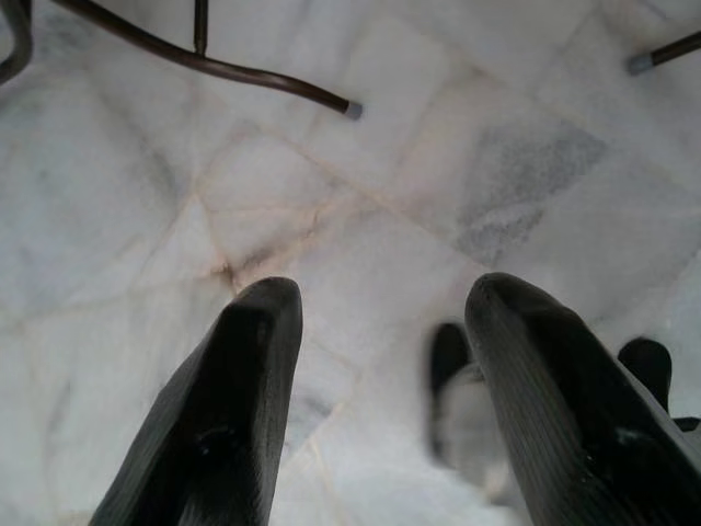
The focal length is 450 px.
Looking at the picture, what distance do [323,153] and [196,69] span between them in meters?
0.214

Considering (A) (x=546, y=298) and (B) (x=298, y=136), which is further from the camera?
(B) (x=298, y=136)

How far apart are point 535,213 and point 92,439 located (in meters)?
0.780

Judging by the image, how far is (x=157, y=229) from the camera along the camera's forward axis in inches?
28.78

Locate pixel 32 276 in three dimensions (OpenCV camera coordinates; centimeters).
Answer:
(-56.8, 2.5, 77.6)

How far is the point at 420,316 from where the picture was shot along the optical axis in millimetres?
668

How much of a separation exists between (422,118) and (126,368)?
24.20 inches

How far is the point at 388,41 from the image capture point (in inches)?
27.59

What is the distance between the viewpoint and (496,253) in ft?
2.169

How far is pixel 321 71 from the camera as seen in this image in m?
0.709

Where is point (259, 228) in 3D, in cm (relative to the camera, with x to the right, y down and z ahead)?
(-15.2, -5.4, 70.3)

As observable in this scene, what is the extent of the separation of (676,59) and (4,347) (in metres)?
1.161

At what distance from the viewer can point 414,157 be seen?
683 millimetres

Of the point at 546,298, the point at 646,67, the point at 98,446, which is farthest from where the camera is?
the point at 98,446

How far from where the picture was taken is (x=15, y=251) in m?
0.798

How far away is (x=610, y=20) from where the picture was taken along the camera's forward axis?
26.35 inches

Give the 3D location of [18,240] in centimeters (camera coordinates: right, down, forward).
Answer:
(-61.4, -4.0, 80.4)

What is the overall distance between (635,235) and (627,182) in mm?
78

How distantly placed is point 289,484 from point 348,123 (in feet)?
1.845

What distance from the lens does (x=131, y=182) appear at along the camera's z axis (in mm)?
760

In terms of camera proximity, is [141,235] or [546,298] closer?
[546,298]

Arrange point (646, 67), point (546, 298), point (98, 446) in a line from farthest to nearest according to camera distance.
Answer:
point (98, 446)
point (646, 67)
point (546, 298)
